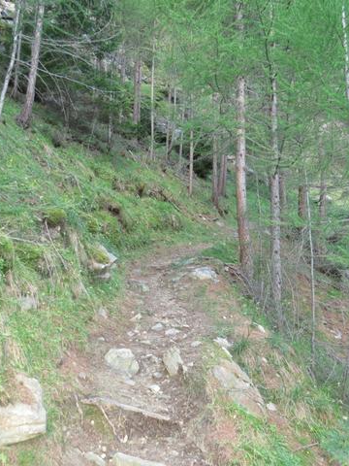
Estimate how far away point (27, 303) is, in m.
4.570
